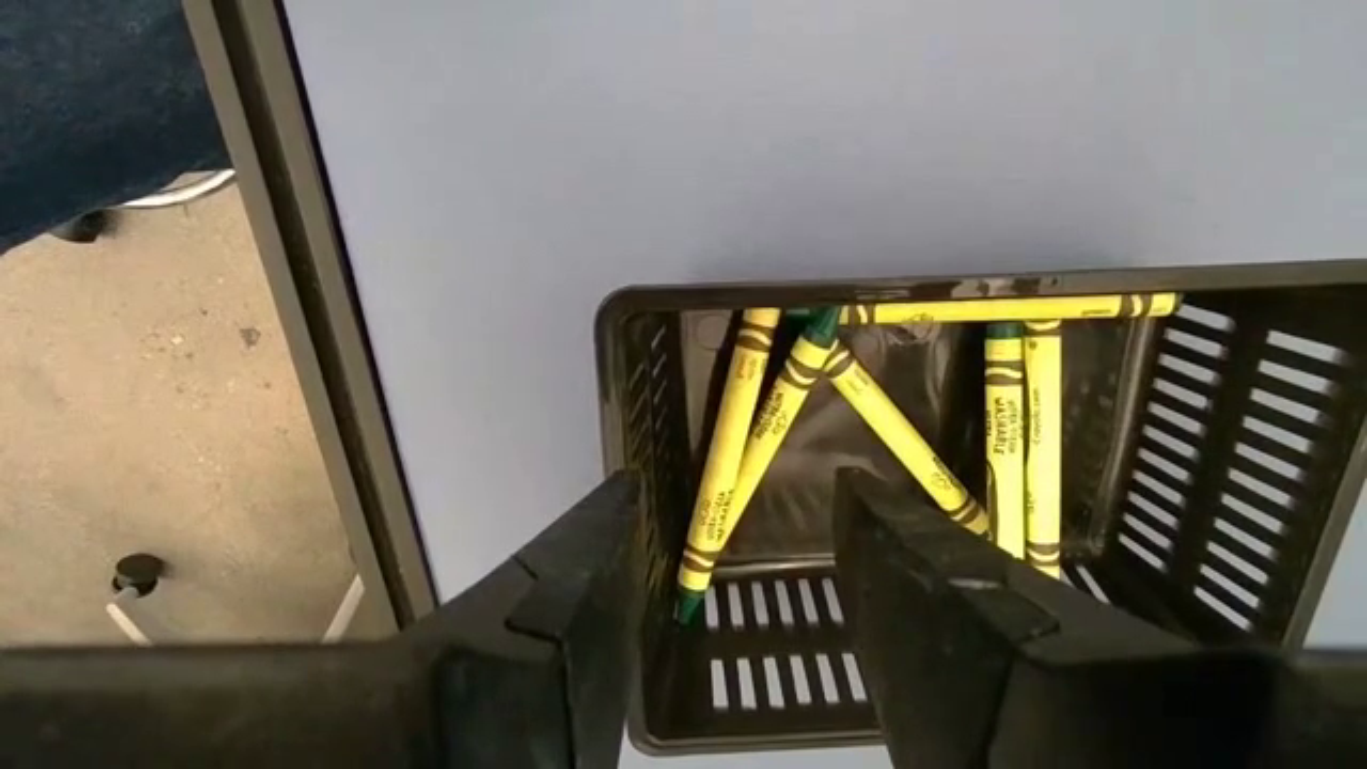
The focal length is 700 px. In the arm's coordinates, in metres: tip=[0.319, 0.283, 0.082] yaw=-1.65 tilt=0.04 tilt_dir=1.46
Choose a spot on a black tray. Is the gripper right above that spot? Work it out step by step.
Black tray: at (639, 428)
Going straight down, the gripper lands at: (737, 365)
Gap right in the picture ≈ -0.021 m
Gap up in the picture ≈ -0.004 m
Picture right, in the arm's axes = (cos(yaw), sin(yaw)) = (cos(-1.65), sin(-1.65)) = (-0.079, -0.997)
Picture up, in the arm's axes = (-sin(yaw), cos(yaw)) = (0.997, -0.079)
Move = gap right · picture right + gap up · picture up = -0.021 · (-0.079, -0.997) + (-0.004) · (0.997, -0.079) = (-0.002, 0.021) m
New position = tip + move = (0.319, 0.283) + (-0.002, 0.021) = (0.317, 0.304) m
Length of the move = √((-0.002)² + 0.021²) = 0.021 m
Lined up (within 0.02 m)? 0.021 ≥ 0.02, so no
